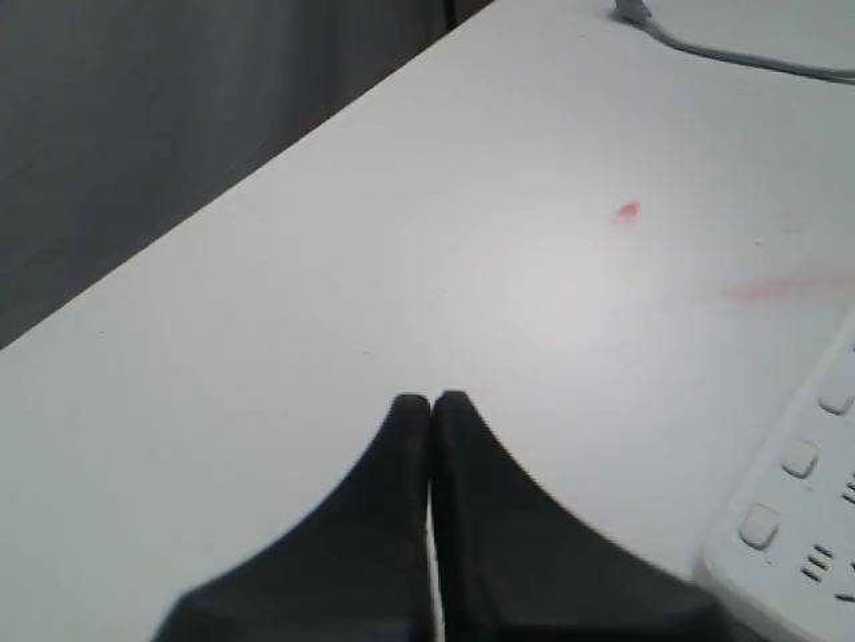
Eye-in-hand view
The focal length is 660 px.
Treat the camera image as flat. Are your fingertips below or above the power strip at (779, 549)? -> above
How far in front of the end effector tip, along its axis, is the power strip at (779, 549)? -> about 13.2 cm
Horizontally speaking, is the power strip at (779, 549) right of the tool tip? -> yes
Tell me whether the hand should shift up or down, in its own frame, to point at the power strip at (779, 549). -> down
